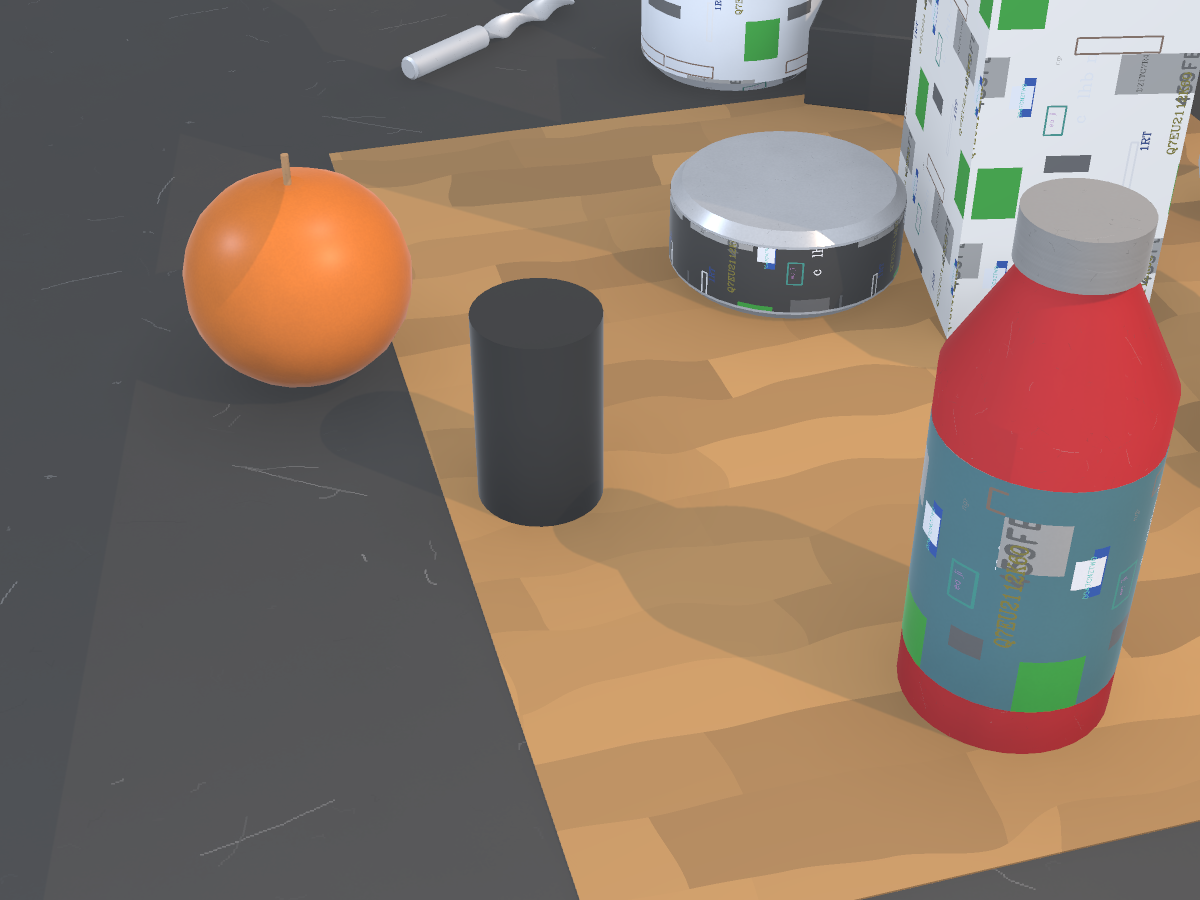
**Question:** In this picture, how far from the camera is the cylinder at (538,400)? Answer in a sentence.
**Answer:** Judging by eye, the cylinder at (538,400) is 0.496 meters from the camera.

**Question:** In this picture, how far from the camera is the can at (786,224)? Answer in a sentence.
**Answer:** Judging by eye, the can at (786,224) is 0.600 meters from the camera.

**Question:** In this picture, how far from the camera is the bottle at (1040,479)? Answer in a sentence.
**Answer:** Judging by eye, the bottle at (1040,479) is 0.397 meters from the camera.

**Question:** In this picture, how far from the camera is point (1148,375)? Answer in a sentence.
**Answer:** Judging by eye, point (1148,375) is 0.392 meters from the camera.

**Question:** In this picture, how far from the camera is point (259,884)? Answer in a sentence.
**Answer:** Judging by eye, point (259,884) is 0.415 meters from the camera.

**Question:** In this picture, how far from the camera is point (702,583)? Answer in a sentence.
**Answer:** Judging by eye, point (702,583) is 0.502 meters from the camera.

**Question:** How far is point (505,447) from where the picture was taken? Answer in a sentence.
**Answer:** Along the camera's viewing axis, point (505,447) is 0.509 meters out.

